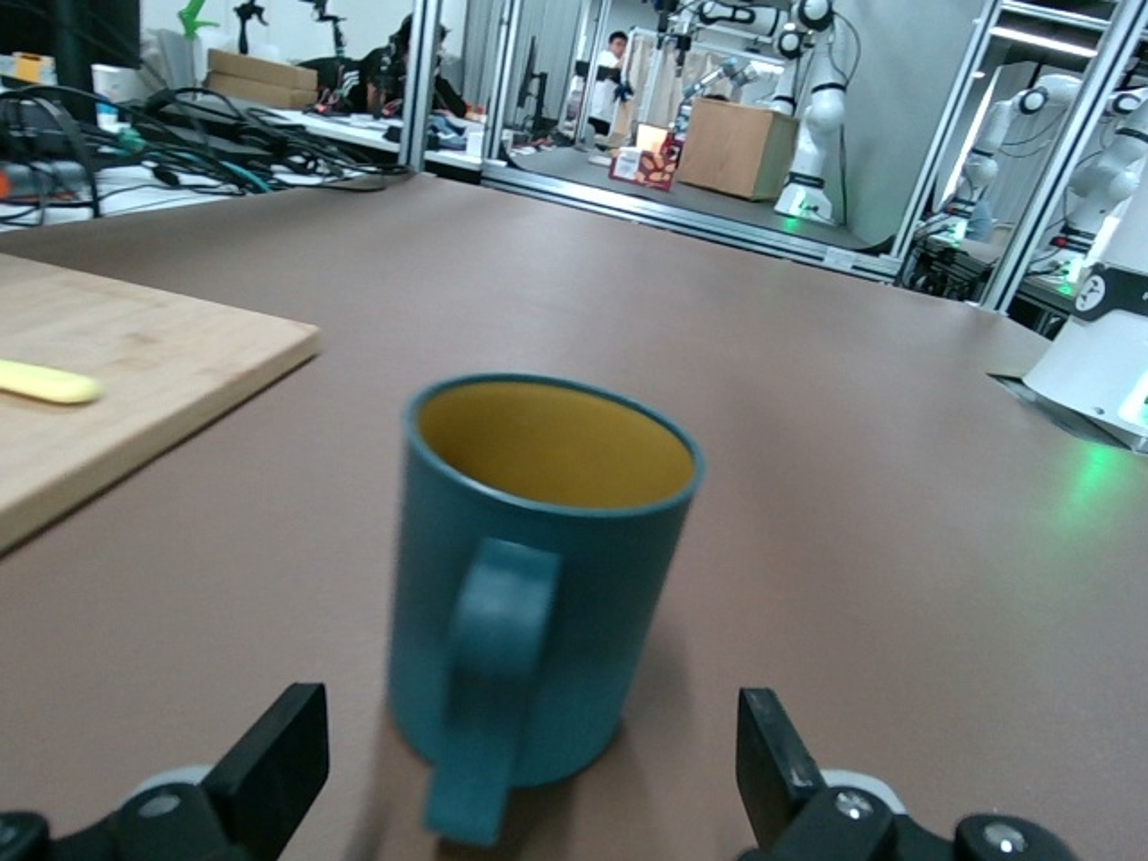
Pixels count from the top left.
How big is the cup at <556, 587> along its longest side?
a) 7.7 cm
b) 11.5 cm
b) 11.5 cm
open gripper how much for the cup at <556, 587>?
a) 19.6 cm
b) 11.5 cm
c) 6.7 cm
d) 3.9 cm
c) 6.7 cm
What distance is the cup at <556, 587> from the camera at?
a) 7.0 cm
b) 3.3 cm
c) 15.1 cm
c) 15.1 cm
